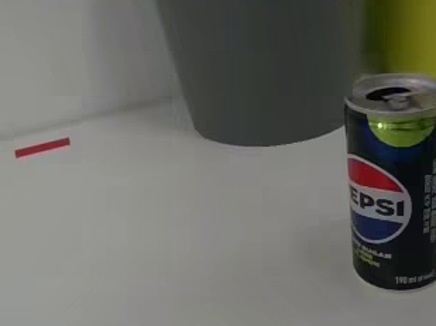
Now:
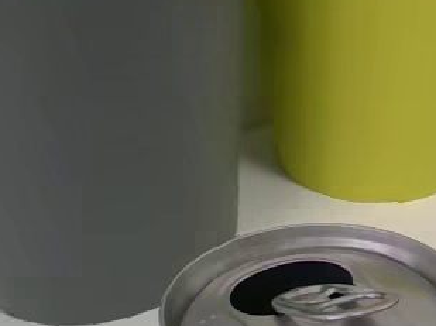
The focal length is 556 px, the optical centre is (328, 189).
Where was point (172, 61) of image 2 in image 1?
out of view
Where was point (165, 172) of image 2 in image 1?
[322, 43]
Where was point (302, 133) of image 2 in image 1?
[404, 41]
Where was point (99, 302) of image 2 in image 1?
[276, 130]
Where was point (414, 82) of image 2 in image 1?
out of view
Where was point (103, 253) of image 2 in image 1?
[283, 94]
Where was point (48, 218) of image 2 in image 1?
[255, 67]
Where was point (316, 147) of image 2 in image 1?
[414, 51]
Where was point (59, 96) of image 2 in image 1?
out of view
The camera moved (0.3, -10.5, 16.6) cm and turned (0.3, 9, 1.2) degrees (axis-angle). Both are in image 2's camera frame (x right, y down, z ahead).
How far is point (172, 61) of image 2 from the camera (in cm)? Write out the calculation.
Same point in image 1: out of view, so can't triangulate
Depth ≈ 24.2 cm
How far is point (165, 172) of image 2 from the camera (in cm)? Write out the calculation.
Same point in image 1: (322, 43)
Lens distortion: small
Corrected for the turn = (322, 43) rotated by (-0.3, -9, -1.2) degrees = (231, 45)
Shift in y = 45 − 172 = -127 px
Pixels from centre = 45 − 189 = -144 px
Depth = (focal length × move down − pixels from centre × move ahead) / shift = (556 × (-10.5) − (-144) × 16.6) / (-127) = (-5838 − (-2390.4)) / (-127) = -3447.6 / (-127) = 27.1 cm
